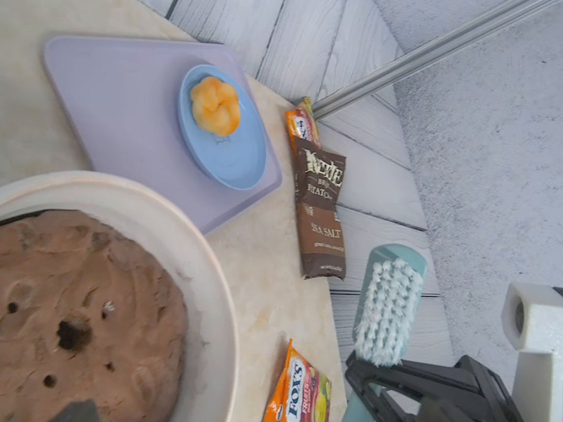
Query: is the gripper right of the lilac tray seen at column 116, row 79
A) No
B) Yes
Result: B
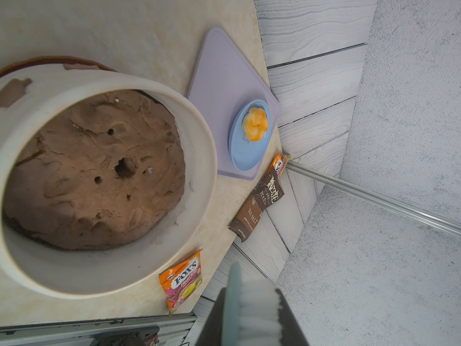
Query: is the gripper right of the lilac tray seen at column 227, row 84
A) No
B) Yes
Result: B
